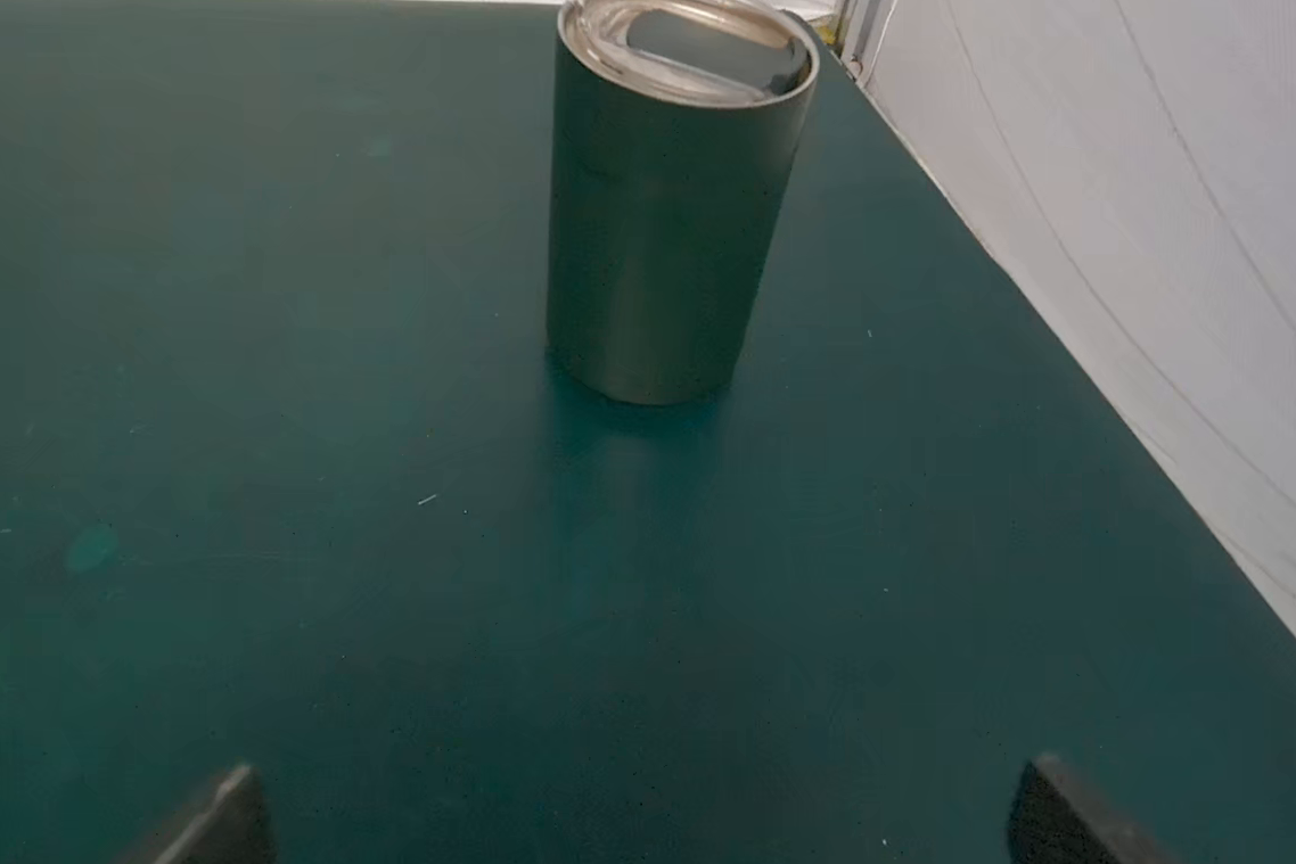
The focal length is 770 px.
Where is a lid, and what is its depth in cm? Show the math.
Position in the image: (680, 38)
Edge pixels: (559, 16), (815, 67)
Size in pixels = sqrt((815 - 559)^2 + (67 - 16)^2) = 261 px
Real size ≈ 8.1 cm
Distance from the camera = focal length * real size / size in pixels = 770 * 8.1 / 261 = 23.9 cm
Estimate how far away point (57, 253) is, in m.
0.312
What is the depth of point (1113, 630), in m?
0.263
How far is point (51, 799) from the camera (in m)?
0.188
